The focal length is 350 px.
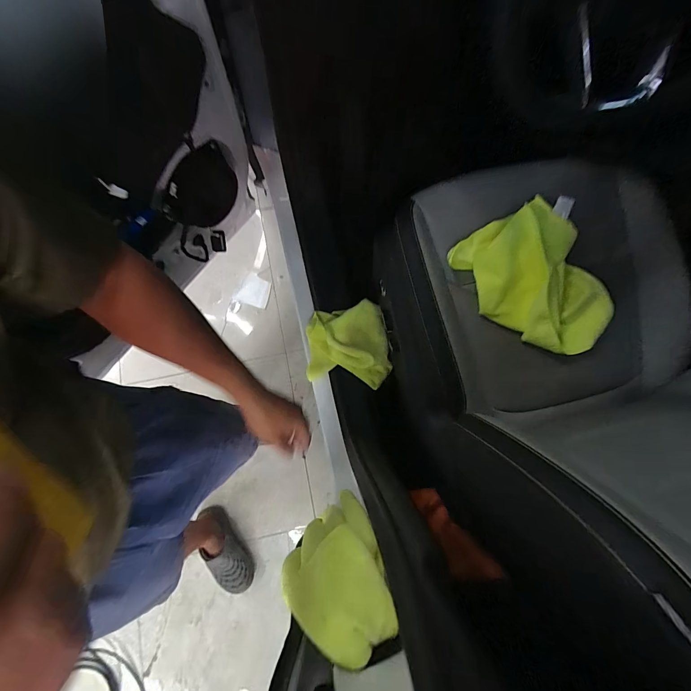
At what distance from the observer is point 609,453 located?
0.428 meters

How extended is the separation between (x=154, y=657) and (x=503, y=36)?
1762mm

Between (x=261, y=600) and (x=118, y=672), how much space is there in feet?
1.616

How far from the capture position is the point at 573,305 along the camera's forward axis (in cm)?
59.9

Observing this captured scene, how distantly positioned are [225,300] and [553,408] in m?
1.157

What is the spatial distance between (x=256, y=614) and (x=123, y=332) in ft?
3.723

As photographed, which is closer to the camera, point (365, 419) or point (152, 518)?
point (152, 518)

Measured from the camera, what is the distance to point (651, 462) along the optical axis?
39.0 cm

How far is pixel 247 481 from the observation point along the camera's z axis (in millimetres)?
1213

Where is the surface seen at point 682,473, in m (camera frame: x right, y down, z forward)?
(0.351, 0.133, 0.362)

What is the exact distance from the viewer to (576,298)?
0.595 m

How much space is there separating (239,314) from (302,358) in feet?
1.058

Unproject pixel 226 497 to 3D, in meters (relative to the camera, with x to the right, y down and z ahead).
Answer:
(-0.409, 0.524, 1.200)

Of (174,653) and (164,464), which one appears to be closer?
(164,464)

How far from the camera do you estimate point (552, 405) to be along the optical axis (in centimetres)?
63.9

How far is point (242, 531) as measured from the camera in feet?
3.858

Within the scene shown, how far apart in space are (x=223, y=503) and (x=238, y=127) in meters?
1.128

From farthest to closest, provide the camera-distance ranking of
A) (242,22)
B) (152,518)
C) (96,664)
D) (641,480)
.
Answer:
1. (96,664)
2. (242,22)
3. (152,518)
4. (641,480)

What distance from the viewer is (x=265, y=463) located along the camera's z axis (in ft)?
4.054

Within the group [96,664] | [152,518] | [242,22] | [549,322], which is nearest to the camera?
[152,518]

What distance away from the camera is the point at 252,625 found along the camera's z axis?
3.663 feet

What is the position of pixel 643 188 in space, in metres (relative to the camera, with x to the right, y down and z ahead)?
(0.528, -0.278, 0.616)

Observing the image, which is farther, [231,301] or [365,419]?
[231,301]
